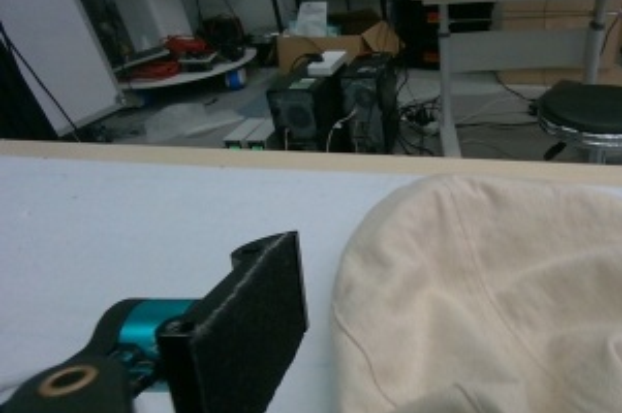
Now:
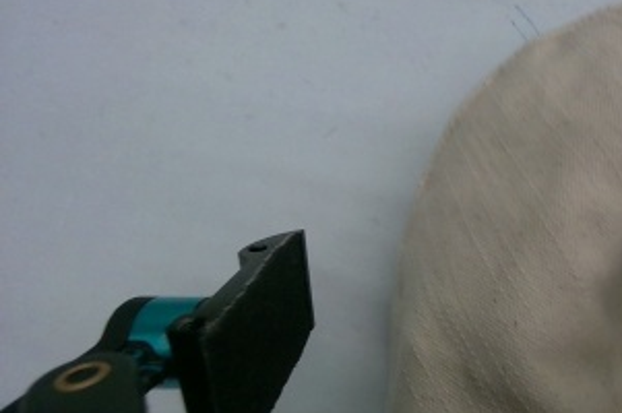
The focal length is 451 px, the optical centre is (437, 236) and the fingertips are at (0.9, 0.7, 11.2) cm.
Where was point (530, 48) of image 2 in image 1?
[397, 190]
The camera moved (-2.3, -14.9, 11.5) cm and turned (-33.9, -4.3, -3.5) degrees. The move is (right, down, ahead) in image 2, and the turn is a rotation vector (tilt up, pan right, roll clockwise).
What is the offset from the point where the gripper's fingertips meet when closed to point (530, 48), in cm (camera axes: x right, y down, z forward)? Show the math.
In image 1: (397, 190)
Lens distortion: small
Corrected for the turn = (397, 190) rotated by (33.9, 4.3, 3.5) degrees = (439, -140)
Shift in y = -140 - 48 = -188 px
Pixels from centre = -140 - 236 = -376 px
Depth = (focal length × move down - pixels from centre × move ahead) / shift = (451 × (-14.9) - (-376) × 11.5) / (-188) = (-6719.9 - (-4324)) / (-188) = -2395.9 / (-188) = 12.7 cm
Right of the camera = (x - centre x) × depth / focal length = (530 - 437) × 12.7 / 451 = 2.6 cm
Down from the camera = (y - centre y) × depth / focal length = (48 - 236) × 12.7 / 451 = -5.3 cm
From the fingertips = (right, down, depth) - fingertips = (2.6, -5.3, 12.7) - (0.9, 0.7, 11.2) = (1.7, -6.0, 1.5) cm
Would the fingertips close on that exact spot? no
